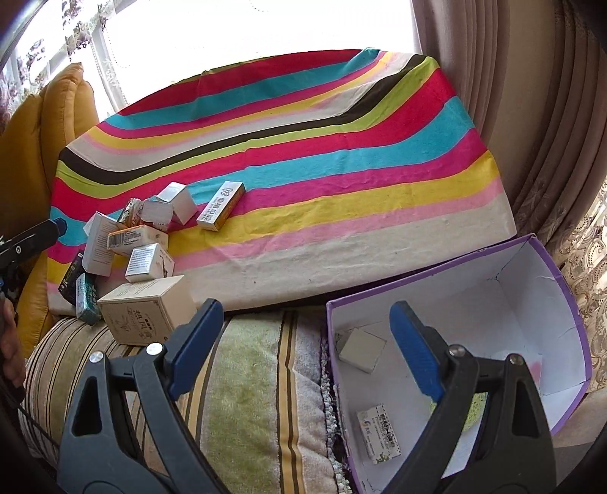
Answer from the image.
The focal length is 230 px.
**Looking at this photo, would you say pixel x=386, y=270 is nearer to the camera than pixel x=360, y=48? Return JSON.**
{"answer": true}

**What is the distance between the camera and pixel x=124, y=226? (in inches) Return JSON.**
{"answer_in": 9.2}

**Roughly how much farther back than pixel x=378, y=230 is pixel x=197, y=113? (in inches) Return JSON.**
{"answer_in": 11.4}

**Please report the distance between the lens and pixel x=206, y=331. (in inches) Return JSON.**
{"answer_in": 3.5}

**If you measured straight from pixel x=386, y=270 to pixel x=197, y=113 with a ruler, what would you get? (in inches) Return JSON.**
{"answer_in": 24.8}

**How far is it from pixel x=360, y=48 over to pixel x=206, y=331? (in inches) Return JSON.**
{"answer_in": 29.4}

